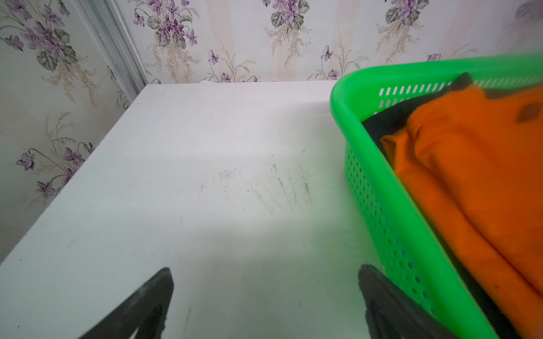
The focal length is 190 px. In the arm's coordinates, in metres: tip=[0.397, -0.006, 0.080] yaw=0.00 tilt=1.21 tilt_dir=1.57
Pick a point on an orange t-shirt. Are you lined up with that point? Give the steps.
Orange t-shirt: pixel (464, 154)
Where the gripper would land if lowered straight down: (268, 304)
Error right in the picture ≈ 0.149 m
Error up in the picture ≈ 0.076 m
Picture right, in the arm's axes = (cos(yaw), sin(yaw)) = (cos(0.00), sin(0.00)) = (1.000, 0.000)
Picture up, in the arm's axes = (-sin(yaw), cos(yaw)) = (0.000, 1.000)
Move = error right × picture right + error up × picture up = 0.149 × (1.000, 0.000) + 0.076 × (0.000, 1.000) = (0.149, 0.076) m
New position = tip + move = (0.397, -0.006) + (0.149, 0.076) = (0.546, 0.070) m
Distance to move = √(0.149² + 0.076²) = 0.167 m
Lined up (within 0.02 m)? 0.167 ≥ 0.02, so no
